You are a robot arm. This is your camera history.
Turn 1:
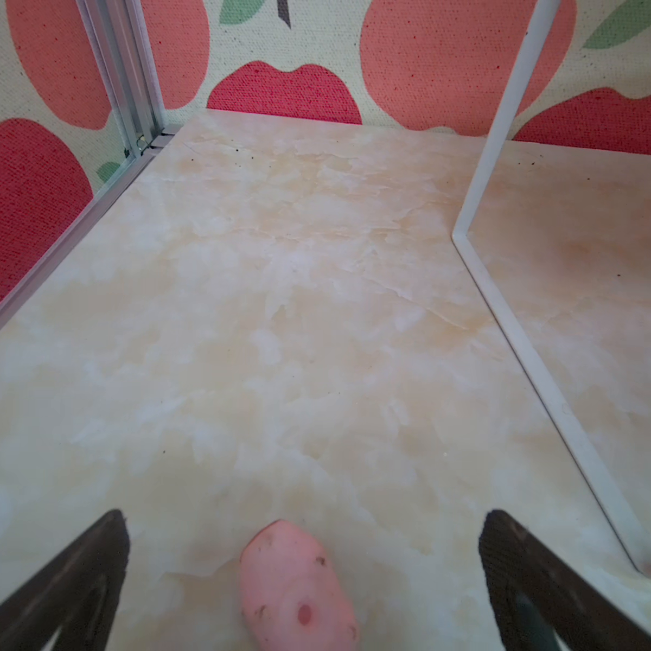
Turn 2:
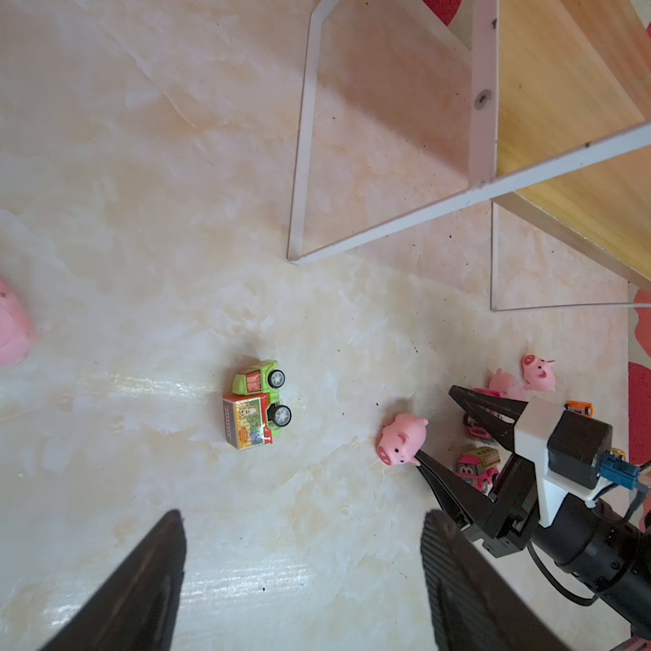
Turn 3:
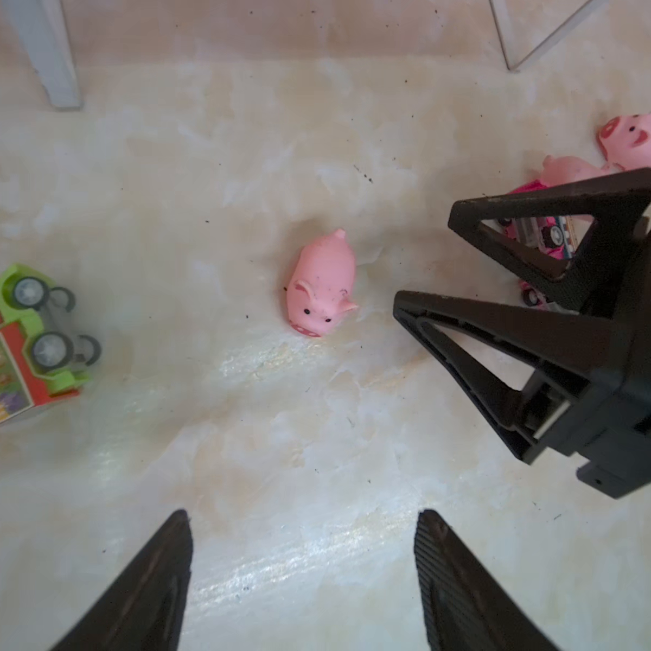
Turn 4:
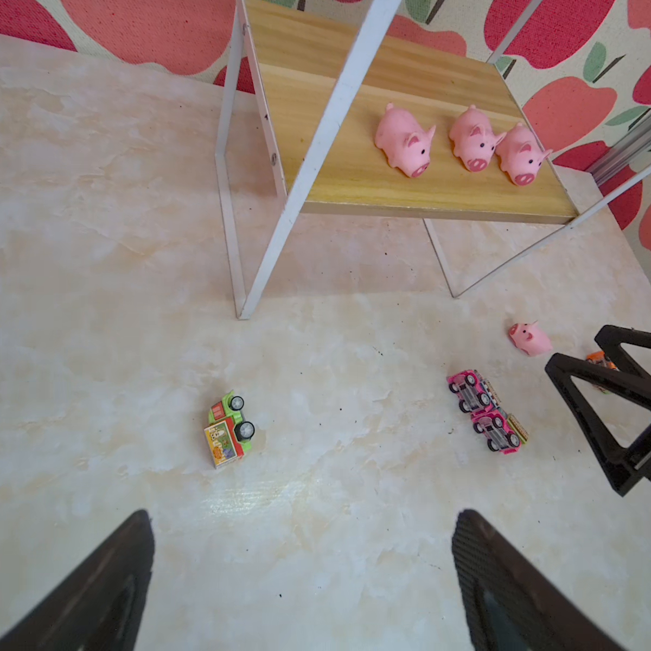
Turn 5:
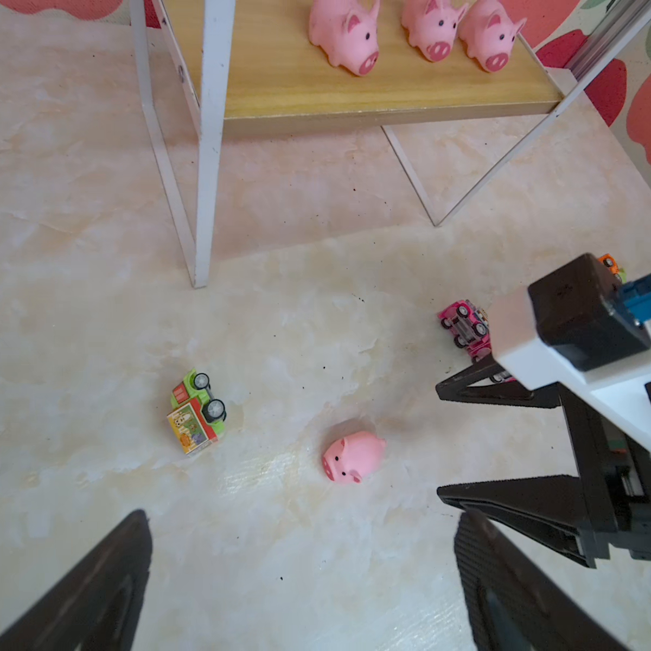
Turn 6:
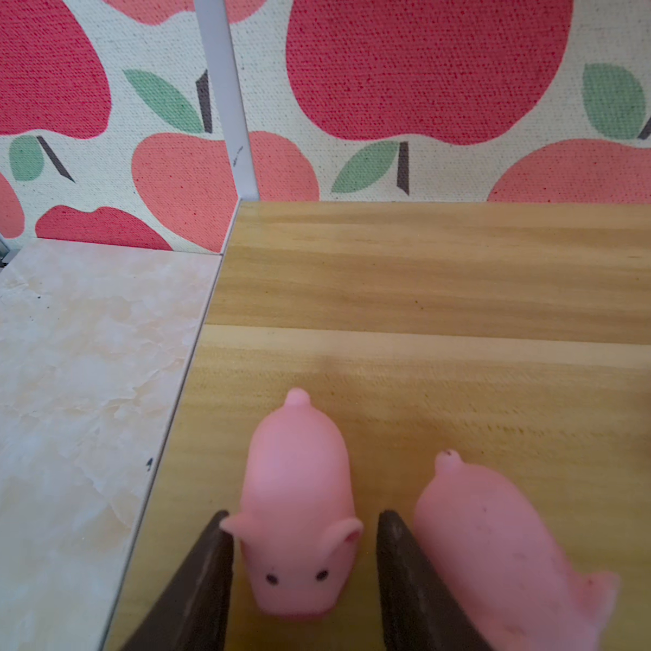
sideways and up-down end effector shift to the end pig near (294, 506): 0.003 metres left, then 0.013 metres up
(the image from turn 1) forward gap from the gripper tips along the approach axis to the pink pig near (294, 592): 0.006 metres
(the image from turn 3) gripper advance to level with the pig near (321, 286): 0.098 metres
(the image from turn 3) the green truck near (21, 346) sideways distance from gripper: 0.103 metres left
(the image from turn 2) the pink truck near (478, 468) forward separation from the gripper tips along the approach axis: 0.196 metres
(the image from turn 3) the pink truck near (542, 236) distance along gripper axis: 0.153 metres
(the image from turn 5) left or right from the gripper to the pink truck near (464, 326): right
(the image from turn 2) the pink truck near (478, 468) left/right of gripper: right
